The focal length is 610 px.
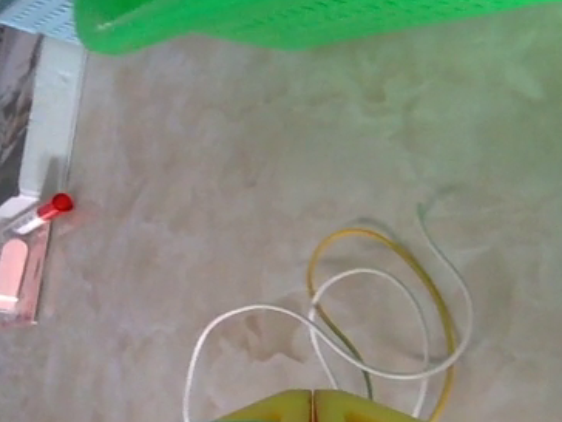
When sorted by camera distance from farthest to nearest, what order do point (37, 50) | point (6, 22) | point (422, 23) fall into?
point (37, 50)
point (6, 22)
point (422, 23)

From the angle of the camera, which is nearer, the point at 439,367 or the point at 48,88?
the point at 439,367

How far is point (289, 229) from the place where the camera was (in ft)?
0.895

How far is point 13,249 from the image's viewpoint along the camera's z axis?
0.548 m

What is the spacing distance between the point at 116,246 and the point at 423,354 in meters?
0.271

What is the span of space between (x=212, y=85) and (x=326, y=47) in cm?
10.1

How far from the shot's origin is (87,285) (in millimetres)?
446

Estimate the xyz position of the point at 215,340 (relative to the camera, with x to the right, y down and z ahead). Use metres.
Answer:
(-0.032, 0.063, 0.300)

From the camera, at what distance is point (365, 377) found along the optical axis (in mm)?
218

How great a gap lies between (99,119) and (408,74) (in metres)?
0.333

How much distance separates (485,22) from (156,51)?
11.18 inches

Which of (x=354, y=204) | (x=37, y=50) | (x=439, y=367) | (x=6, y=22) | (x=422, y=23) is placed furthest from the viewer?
(x=37, y=50)

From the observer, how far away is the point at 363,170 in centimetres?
24.3

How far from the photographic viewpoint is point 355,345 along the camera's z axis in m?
0.226

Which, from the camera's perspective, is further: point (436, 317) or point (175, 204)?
point (175, 204)

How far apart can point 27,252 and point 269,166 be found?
341mm

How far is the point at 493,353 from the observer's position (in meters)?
0.181

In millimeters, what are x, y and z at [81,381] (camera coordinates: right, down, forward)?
(-134, 114, 416)

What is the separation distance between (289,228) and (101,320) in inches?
7.78

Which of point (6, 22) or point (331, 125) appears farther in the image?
point (6, 22)

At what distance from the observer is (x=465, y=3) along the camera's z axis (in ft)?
0.612

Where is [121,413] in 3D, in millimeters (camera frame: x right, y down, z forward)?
(-93, 118, 361)

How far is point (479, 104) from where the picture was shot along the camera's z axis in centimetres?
20.5
